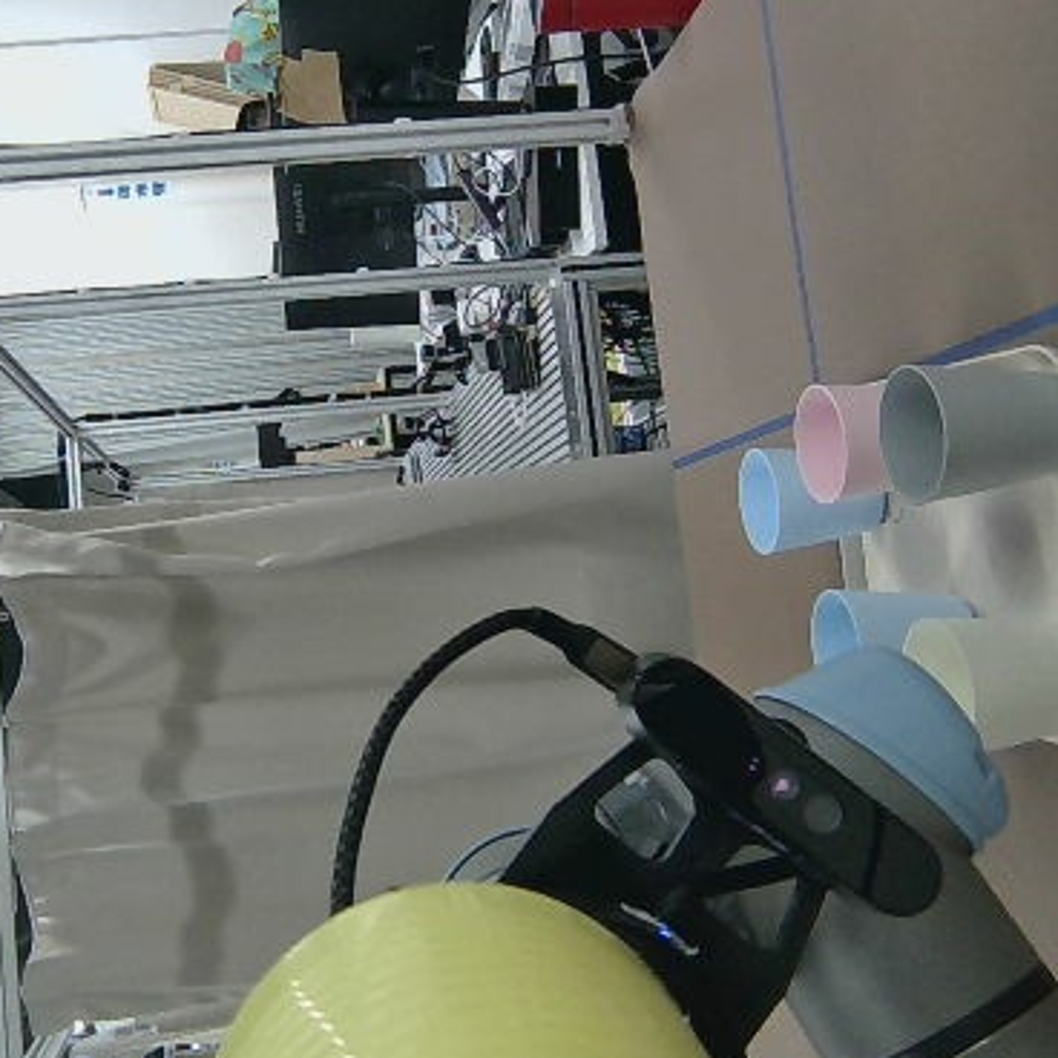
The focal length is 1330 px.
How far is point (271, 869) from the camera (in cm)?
192.8
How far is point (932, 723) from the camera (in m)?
0.491
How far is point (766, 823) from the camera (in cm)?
39.5
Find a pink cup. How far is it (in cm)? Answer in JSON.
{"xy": [840, 415], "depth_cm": 81.2}
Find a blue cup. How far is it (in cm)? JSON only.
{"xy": [846, 616], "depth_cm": 83.6}
